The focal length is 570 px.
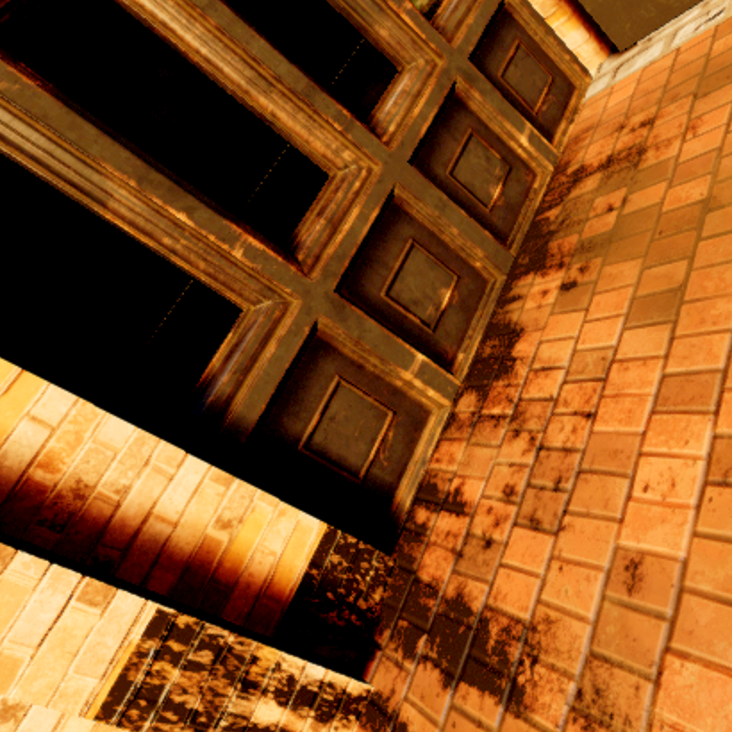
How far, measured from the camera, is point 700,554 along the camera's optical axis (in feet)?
4.19

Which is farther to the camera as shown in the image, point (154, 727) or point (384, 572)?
point (384, 572)

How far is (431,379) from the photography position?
251cm

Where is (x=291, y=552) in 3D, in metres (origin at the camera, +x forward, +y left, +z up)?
(2.05, 0.24, -0.63)

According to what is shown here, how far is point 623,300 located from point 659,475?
27.8 inches

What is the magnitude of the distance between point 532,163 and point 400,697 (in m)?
2.52

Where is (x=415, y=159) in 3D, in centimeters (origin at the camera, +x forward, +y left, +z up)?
(262, -24, 98)

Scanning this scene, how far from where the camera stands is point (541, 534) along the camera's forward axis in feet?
5.58

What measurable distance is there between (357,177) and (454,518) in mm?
1470

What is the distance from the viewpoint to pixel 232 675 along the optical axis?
1787 mm

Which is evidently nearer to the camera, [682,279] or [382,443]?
[682,279]

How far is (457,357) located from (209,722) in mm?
1619

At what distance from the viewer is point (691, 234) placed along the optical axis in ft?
5.94

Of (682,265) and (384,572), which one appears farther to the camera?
(384,572)

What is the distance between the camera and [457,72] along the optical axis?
2713 millimetres

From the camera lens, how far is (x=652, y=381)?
5.36ft

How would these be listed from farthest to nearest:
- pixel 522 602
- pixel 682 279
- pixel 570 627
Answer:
pixel 682 279, pixel 522 602, pixel 570 627

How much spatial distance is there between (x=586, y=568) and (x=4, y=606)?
146cm

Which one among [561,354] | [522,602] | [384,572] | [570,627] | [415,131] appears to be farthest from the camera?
[415,131]

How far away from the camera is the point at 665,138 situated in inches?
87.5

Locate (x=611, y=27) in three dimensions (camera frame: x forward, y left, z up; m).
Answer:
(2.76, -1.30, 1.79)

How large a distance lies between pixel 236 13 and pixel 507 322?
1.70m

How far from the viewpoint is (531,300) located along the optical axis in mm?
2407
